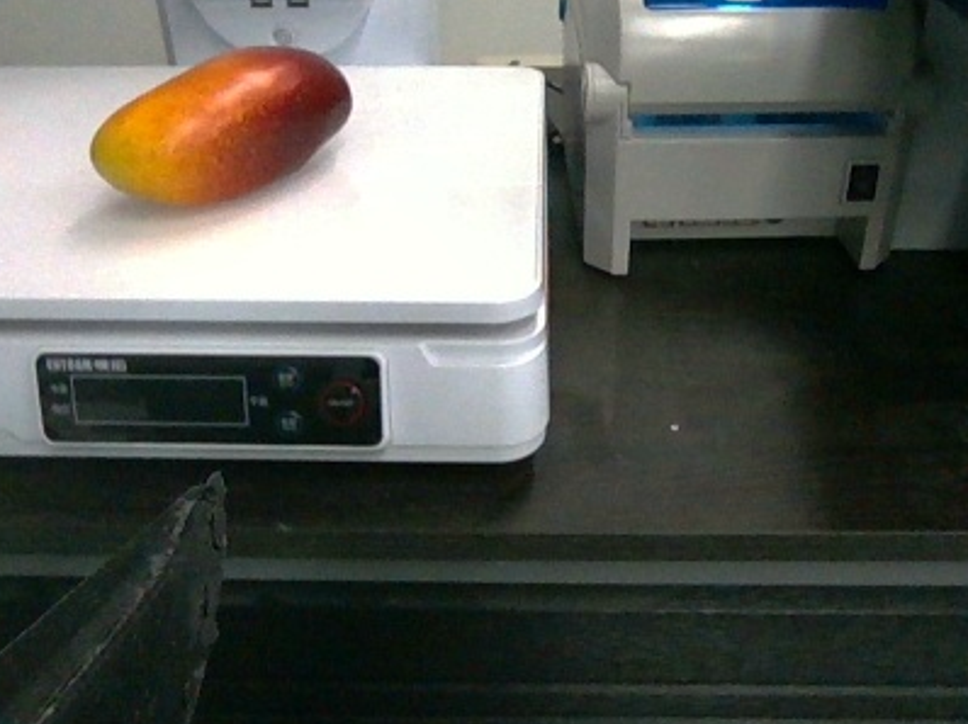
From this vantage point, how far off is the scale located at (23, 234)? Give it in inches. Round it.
Close to 16 inches.
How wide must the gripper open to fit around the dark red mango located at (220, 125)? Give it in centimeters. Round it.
About 6 centimeters across.
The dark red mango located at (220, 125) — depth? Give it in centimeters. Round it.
That's 41 centimeters.
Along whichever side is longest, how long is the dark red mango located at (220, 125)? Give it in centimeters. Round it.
That's around 12 centimeters.
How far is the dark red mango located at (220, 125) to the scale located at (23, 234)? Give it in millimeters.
approx 94 millimeters
